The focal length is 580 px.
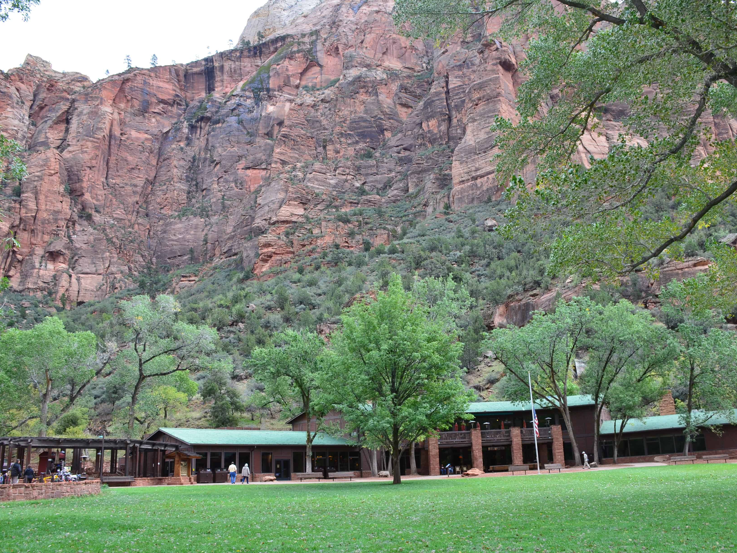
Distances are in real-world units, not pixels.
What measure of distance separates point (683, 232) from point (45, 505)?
20485 mm

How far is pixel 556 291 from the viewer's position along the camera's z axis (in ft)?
217

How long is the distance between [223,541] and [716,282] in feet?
48.6

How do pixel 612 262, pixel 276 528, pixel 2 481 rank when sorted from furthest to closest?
pixel 2 481 > pixel 612 262 > pixel 276 528

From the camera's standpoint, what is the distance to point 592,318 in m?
39.5

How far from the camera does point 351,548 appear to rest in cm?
1008

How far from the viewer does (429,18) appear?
17.3 meters

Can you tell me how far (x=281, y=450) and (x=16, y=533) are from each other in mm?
29859

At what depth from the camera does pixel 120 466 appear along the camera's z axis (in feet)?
147

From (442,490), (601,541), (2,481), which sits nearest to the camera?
(601,541)

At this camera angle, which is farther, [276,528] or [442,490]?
[442,490]

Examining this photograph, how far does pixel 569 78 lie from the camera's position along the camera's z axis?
630 inches

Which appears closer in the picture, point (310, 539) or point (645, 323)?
point (310, 539)

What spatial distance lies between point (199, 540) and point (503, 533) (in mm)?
5810

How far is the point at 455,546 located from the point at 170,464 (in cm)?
3582

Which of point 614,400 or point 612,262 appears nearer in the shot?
point 612,262

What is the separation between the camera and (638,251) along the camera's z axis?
15.2m

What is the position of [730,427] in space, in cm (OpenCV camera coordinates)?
(2661, 1111, 4155)

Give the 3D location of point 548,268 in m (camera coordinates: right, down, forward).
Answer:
(4.99, -0.23, 15.80)

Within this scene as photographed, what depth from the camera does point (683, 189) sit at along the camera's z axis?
48.9 ft

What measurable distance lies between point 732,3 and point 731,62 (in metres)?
1.22

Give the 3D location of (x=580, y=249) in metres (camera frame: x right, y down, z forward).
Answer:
(5.56, -0.72, 14.92)

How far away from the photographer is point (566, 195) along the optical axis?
1441cm
